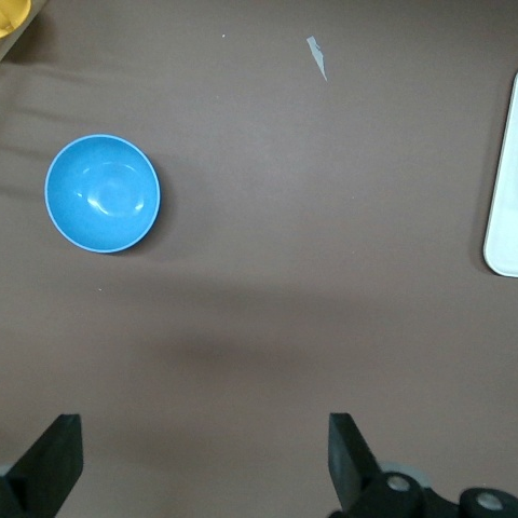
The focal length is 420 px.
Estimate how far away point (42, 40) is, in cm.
50.8
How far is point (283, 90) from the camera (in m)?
0.504
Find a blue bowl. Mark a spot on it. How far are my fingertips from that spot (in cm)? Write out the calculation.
Where the fingertips would meet: pixel (207, 421), depth ≈ 16.4 cm
Blue bowl: pixel (101, 182), depth ≈ 51.4 cm
Forward = object depth - fingertip depth = 51.4 - 16.4 = 35.0 cm
Right of the fingertips ≈ -15.1 cm
Down from the fingertips ≈ -16.2 cm
Total distance = sqrt(forward^2 + right^2 + down^2) = sqrt(35.0^2 + (-15.1)^2 + (-16.2)^2) = 41.4 cm
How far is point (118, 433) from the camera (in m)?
0.568
